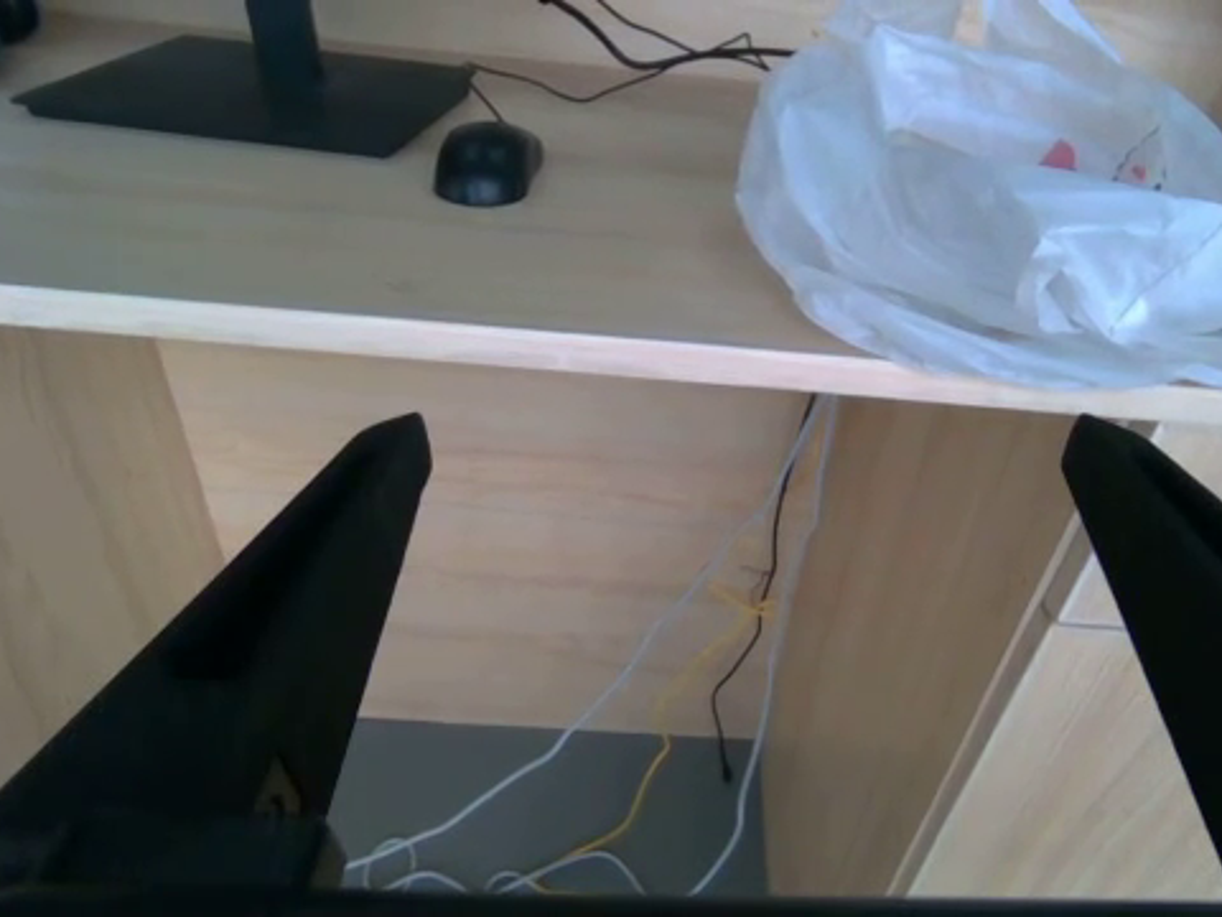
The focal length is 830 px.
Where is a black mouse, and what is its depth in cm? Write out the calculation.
Position in the image: (492, 154)
Opposite edges: (436, 164), (540, 164)
Apparent size = 540 - 436 = 104 px
Physical size ≈ 5.7 cm
Distance = focal length · physical size / apparent size = 830 · 5.7 / 104 = 45.5 cm
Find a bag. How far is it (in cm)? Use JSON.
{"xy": [1011, 220], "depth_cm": 25.2}
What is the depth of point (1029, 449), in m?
0.46
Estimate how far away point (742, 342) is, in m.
0.33
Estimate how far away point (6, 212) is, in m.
0.37
